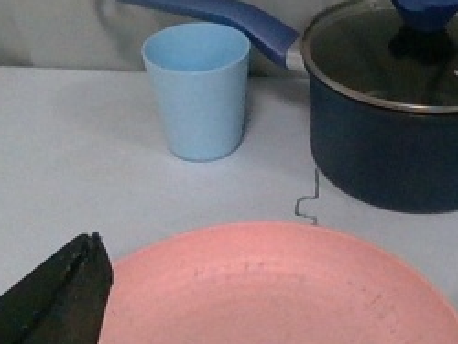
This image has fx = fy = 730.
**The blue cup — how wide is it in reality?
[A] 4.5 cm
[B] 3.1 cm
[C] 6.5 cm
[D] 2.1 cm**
C

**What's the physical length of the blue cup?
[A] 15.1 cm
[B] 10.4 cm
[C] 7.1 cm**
B

